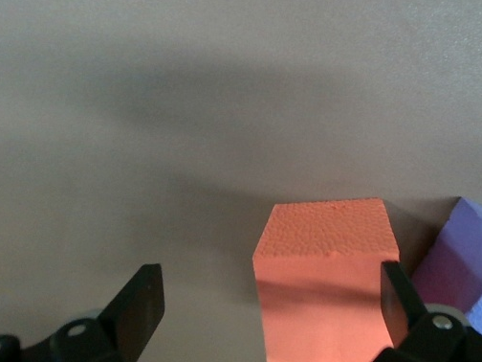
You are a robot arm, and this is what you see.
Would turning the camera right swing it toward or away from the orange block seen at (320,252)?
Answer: toward
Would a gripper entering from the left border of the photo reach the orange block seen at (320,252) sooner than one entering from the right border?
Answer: no
